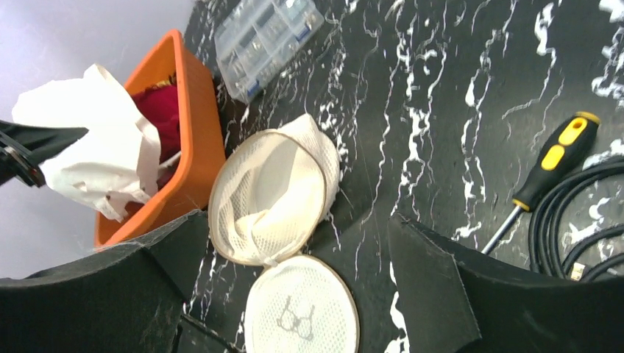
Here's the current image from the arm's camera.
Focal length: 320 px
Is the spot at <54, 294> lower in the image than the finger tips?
yes

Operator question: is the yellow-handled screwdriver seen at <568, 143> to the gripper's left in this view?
no

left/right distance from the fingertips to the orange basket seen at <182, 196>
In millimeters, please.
180mm left

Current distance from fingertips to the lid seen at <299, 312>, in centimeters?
26.2cm

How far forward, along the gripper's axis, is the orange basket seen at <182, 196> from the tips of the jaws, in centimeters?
20.1cm

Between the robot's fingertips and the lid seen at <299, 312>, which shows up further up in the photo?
the robot's fingertips

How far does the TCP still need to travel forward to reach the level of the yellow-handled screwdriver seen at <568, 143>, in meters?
0.090m

